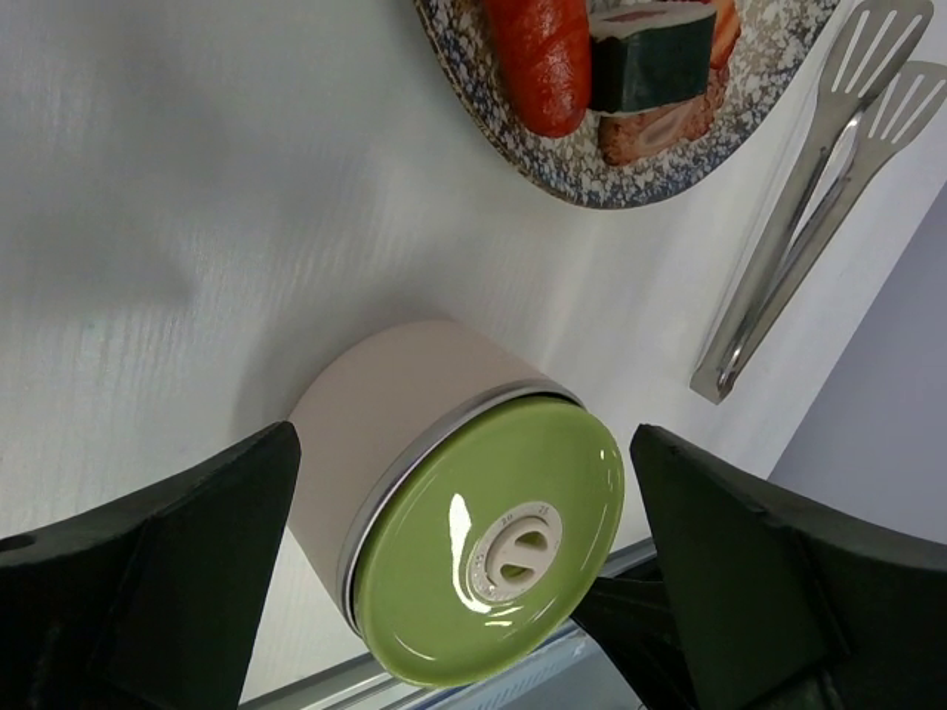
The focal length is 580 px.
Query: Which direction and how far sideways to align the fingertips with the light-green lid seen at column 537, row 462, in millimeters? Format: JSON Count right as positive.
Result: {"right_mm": 24}
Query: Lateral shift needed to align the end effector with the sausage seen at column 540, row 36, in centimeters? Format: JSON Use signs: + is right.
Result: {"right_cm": 2.0}
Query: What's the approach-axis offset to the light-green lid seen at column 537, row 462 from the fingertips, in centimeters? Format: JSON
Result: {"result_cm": 2.3}
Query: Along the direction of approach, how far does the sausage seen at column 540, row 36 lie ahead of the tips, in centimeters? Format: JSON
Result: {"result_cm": 9.4}
